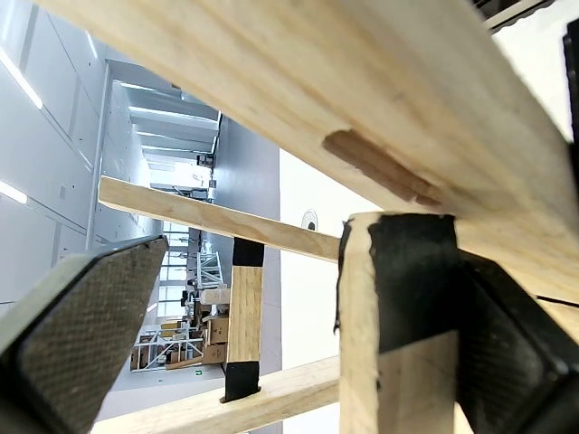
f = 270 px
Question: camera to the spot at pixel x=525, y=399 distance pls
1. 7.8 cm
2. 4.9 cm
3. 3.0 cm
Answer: 1

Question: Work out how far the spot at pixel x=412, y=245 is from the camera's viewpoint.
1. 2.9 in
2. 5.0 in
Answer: 1

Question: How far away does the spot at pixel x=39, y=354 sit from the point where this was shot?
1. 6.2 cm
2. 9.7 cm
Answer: 2

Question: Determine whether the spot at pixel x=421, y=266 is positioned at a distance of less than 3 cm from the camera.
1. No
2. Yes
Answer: 1

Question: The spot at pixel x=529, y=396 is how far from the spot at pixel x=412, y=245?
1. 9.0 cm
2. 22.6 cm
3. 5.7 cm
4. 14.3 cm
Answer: 3

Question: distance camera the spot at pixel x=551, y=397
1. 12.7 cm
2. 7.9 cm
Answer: 2

